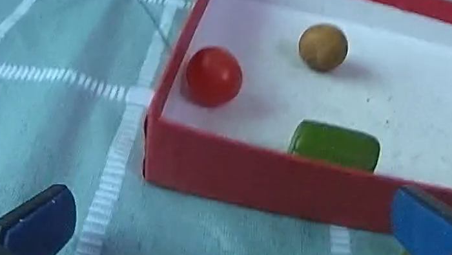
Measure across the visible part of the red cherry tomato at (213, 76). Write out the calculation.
Physical span ~ 2.8 cm
Endpoints: (213, 46), (213, 107)
Span in pixels = 107 - 46 = 61 px
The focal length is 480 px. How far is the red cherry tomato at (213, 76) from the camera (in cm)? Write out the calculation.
Depth = focal length * physical span / span in pixels = 480 * 2.8 / 61 = 22.0 cm
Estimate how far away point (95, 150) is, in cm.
19.0
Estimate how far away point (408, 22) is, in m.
0.324
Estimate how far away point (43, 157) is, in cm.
18.0
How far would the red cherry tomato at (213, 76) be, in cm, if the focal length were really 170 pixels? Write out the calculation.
Depth = focal length * physical span / span in pixels = 170 * 2.8 / 61 = 7.8 cm
